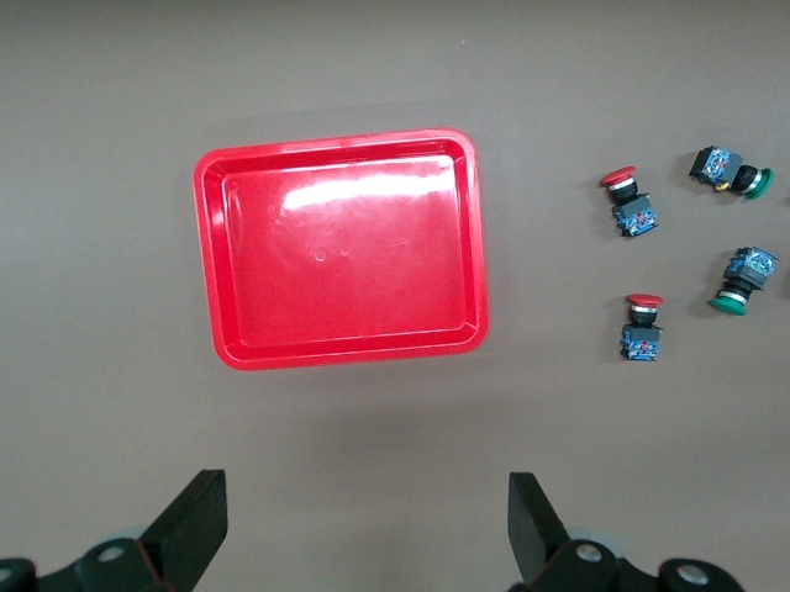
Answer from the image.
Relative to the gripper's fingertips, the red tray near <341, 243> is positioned 6.1 centimetres left, 9.6 centimetres up and 43.2 centimetres forward.
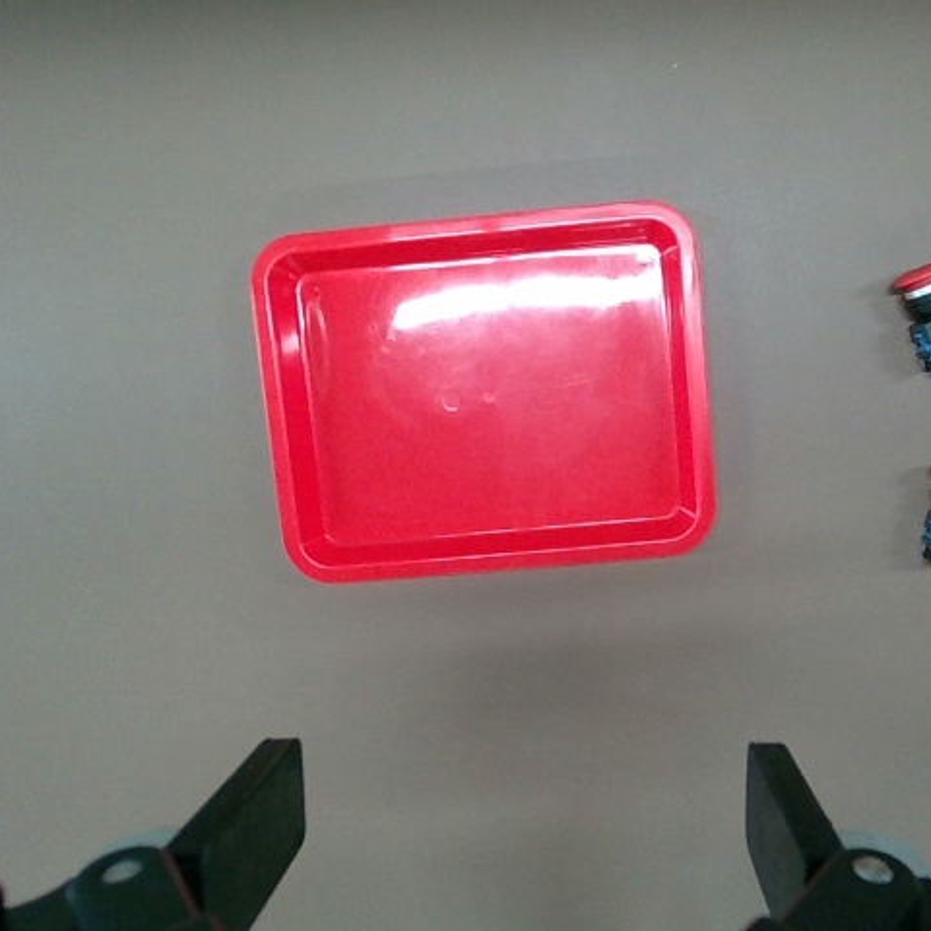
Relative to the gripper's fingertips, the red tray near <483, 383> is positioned 6.1 centimetres left, 9.6 centimetres up and 43.2 centimetres forward.
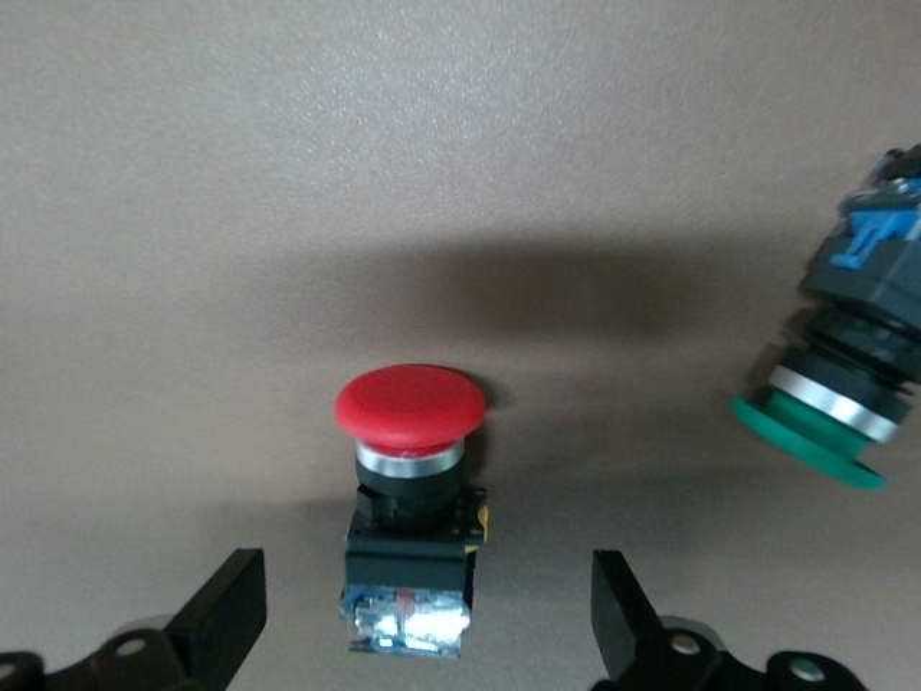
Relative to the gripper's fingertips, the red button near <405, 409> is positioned 0.4 centimetres left, 5.1 centimetres up and 2.7 centimetres back.
